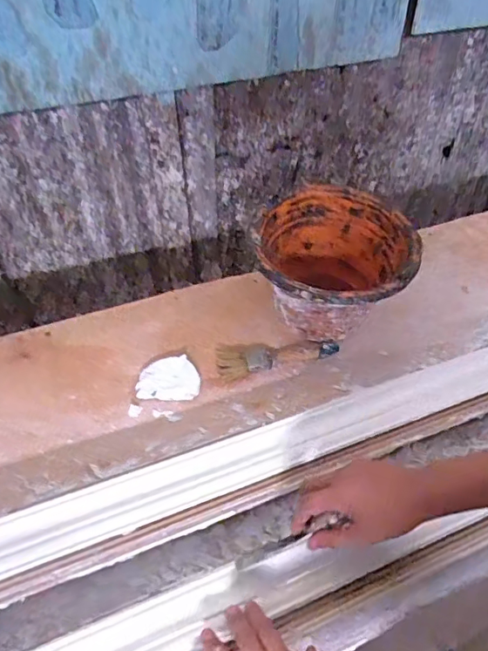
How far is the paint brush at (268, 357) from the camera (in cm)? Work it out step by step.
Edge pixels: (216, 363), (339, 351)
True size across the line of sight ≈ 19.8 cm
Apparent size = √((339 − 216)² + (363 − 351)²) = 124 px
Focal length ≈ 510 px
Distance from the camera = focal length × true size / apparent size = 510 × 19.8 / 124 = 81.4 cm
